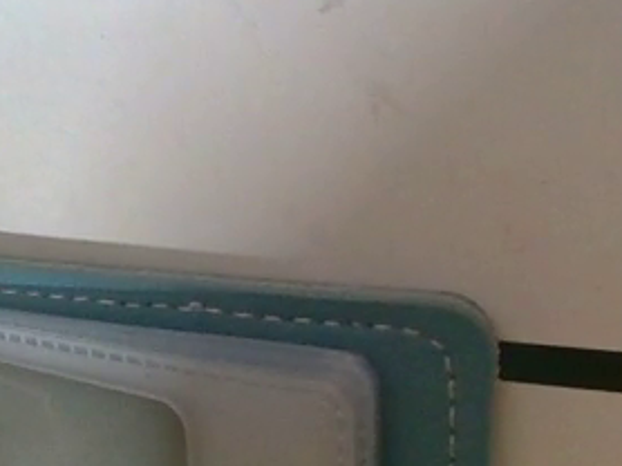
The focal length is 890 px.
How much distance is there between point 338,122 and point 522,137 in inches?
0.63

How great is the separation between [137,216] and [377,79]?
0.093 feet

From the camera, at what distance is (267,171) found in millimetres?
83

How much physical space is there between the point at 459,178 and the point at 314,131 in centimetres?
1.4

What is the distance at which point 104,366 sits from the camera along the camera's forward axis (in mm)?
87

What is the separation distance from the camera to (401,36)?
0.248 ft

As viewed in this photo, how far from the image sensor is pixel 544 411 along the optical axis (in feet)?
0.263

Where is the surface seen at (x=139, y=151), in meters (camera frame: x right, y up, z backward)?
(-0.017, 0.008, -0.087)

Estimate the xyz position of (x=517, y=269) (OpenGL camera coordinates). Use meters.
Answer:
(0.018, -0.003, -0.077)

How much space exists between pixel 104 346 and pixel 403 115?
37 millimetres

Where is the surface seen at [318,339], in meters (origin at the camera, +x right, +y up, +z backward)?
(0.001, -0.010, -0.082)

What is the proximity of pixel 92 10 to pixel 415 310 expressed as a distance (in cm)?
4.1

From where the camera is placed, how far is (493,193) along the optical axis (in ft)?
0.250

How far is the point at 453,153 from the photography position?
77mm

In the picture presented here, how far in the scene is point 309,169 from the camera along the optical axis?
0.082 meters

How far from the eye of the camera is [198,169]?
0.086m

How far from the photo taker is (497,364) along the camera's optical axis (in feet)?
0.263

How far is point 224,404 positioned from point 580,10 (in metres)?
0.046
